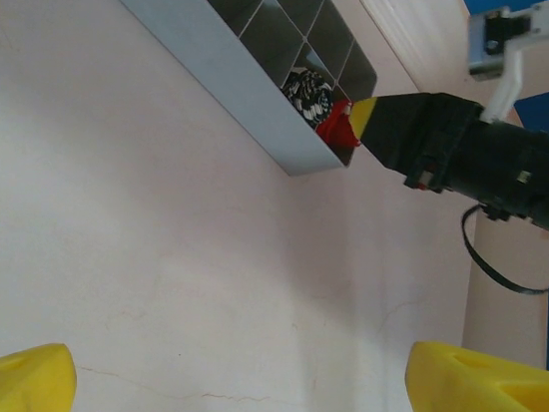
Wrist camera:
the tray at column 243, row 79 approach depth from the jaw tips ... 329 millimeters
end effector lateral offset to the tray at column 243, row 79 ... Right 6 millimeters
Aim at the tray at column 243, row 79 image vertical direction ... Up
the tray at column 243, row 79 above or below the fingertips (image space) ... Above
